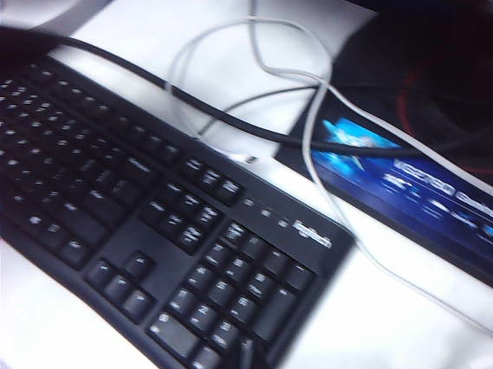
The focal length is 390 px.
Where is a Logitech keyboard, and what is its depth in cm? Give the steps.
Pixel: (197, 259)
Edge pixels: (86, 303), (188, 137)
Apparent size = √((188 − 86)² + (303 − 137)²) = 195 px
Physical size ≈ 15.0 cm
Distance from the camera = focal length × physical size ÷ apparent size = 390 × 15.0 ÷ 195 = 30.0 cm
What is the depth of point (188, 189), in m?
0.310
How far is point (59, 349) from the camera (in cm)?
28.3
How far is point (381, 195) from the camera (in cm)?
30.3
